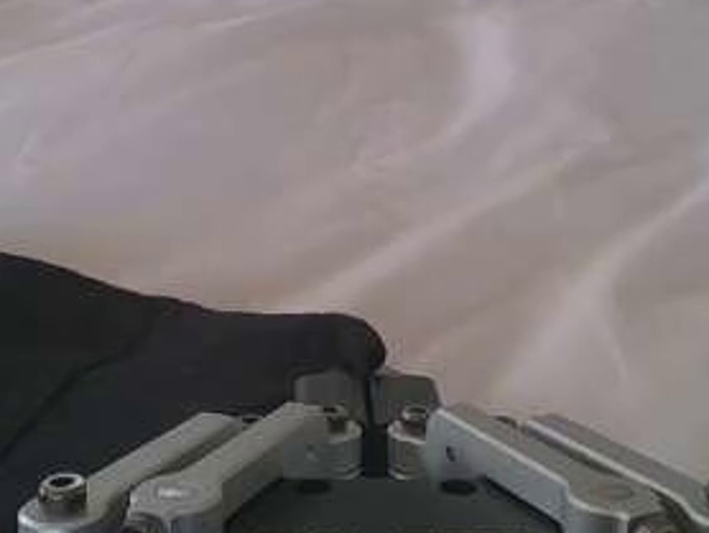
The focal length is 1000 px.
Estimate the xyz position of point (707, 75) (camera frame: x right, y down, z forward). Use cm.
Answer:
(16.5, -9.0, 46.7)

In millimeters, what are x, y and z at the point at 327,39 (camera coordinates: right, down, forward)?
(-15, -123, 534)

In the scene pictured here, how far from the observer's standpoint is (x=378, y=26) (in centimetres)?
55.0

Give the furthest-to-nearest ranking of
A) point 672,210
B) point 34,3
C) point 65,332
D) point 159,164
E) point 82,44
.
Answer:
point 34,3 → point 82,44 → point 159,164 → point 672,210 → point 65,332

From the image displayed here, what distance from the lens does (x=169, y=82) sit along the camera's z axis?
0.480 metres

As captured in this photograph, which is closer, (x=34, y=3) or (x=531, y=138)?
(x=531, y=138)

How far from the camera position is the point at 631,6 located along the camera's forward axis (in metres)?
0.551

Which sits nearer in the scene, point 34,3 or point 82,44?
point 82,44

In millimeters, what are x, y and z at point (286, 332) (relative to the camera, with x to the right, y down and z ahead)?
(-20, 19, 294)

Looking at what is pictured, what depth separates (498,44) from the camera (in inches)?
20.27

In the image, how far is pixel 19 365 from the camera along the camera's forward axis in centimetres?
29.1

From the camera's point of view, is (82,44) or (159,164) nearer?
(159,164)

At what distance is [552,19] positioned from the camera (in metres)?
0.540

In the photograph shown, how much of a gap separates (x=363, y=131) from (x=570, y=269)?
0.137 metres

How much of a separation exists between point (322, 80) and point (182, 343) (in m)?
0.223

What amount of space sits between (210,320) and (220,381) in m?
0.038

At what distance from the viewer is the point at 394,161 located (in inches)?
16.36

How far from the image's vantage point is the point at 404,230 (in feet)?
1.214

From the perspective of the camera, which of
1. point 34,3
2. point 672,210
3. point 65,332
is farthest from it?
point 34,3

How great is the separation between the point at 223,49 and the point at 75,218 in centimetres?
17.2

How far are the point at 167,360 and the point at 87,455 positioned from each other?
4.1 centimetres

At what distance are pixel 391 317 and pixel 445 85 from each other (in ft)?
0.621

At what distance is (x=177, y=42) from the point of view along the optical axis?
523 mm
